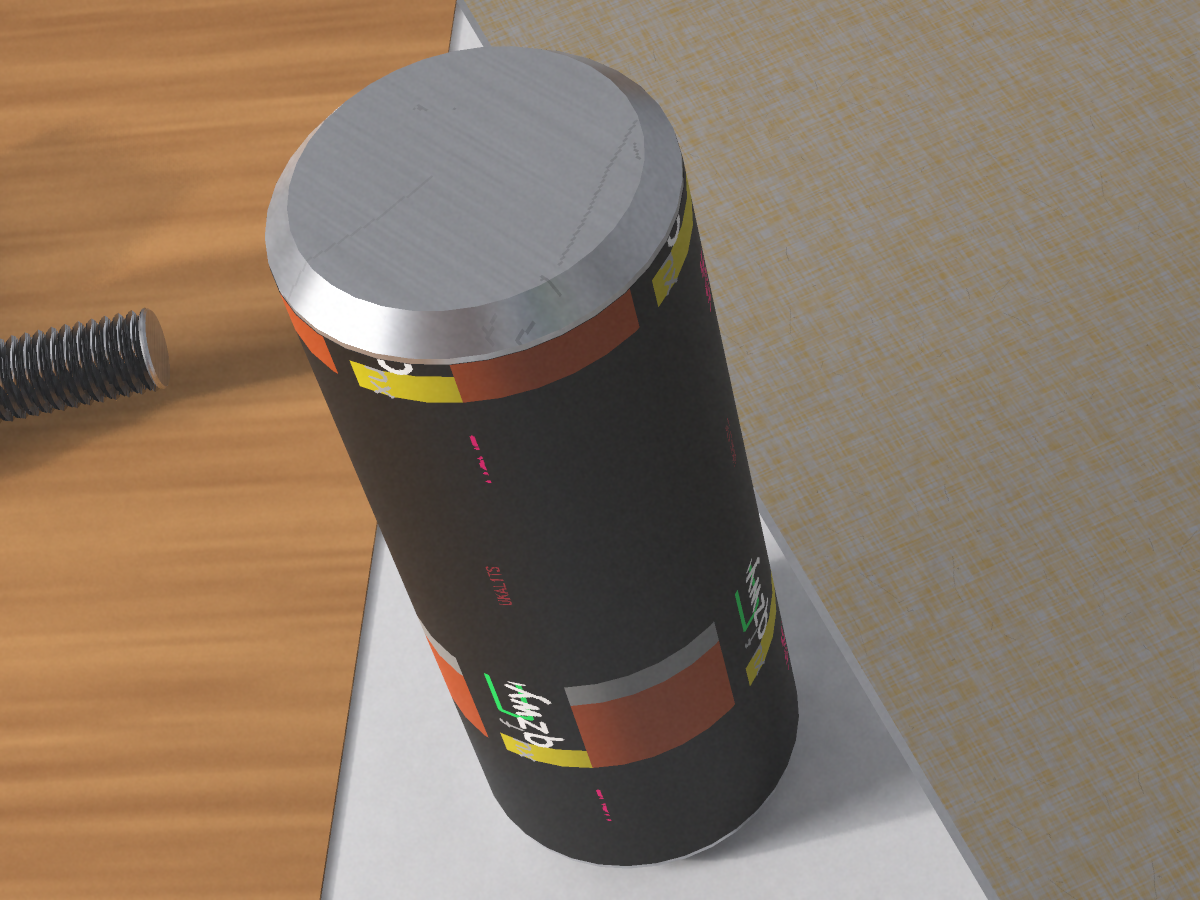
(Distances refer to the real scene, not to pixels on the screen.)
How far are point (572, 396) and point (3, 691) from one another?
0.178 m

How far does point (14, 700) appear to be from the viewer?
1.388 feet

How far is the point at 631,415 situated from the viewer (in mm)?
296

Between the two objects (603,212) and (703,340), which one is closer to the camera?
(603,212)

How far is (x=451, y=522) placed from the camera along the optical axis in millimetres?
307

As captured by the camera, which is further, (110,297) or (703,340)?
(110,297)

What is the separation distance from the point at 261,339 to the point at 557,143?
0.185 m

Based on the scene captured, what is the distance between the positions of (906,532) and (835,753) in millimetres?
1197

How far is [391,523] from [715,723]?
0.064 metres

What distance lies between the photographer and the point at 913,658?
151.2cm

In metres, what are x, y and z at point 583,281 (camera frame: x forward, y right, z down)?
(0.280, -0.002, -0.020)

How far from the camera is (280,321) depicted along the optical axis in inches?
18.45

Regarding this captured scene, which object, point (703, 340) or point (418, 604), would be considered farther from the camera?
point (418, 604)

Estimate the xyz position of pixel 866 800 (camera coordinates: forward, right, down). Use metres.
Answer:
(0.381, 0.043, 0.056)

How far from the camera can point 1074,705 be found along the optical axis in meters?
1.470

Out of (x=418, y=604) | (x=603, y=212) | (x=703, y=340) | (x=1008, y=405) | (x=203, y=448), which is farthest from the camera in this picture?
(x=1008, y=405)

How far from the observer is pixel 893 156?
1.786 m

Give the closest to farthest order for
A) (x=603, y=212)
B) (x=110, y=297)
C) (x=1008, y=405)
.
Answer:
1. (x=603, y=212)
2. (x=110, y=297)
3. (x=1008, y=405)

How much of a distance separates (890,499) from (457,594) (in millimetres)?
1287

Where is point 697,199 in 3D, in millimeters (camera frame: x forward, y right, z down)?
(1795, 74, -189)

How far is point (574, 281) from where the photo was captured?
279 millimetres

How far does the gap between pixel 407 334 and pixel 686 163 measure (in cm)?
155.7

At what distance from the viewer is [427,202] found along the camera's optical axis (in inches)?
11.42
